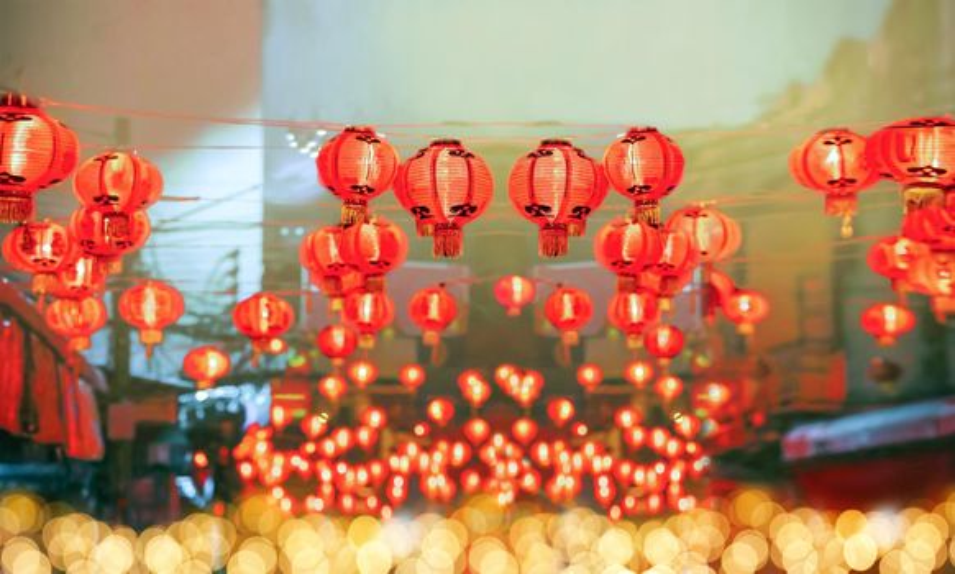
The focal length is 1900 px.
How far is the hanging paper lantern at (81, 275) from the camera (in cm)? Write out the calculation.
Edges: (49, 288), (105, 288)
True span: about 29.9 cm
Span in the image = 105 - 49 = 56 px
Depth = focal length * true span / span in the image = 1900 * 29.9 / 56 = 1014.5 cm
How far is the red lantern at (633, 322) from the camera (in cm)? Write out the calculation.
Edges: (635, 290), (635, 348)
True span: about 33.7 cm
Span in the image = 348 - 290 = 58 px
Depth = focal length * true span / span in the image = 1900 * 33.7 / 58 = 1104.0 cm
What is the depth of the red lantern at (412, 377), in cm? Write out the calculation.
Edges: (412, 363), (412, 392)
True span: about 23.2 cm
Span in the image = 392 - 363 = 29 px
Depth = focal length * true span / span in the image = 1900 * 23.2 / 29 = 1520.0 cm
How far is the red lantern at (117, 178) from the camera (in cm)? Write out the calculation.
Edges: (73, 182), (163, 182)
True span: about 38.9 cm
Span in the image = 163 - 73 = 90 px
Depth = focal length * true span / span in the image = 1900 * 38.9 / 90 = 821.2 cm
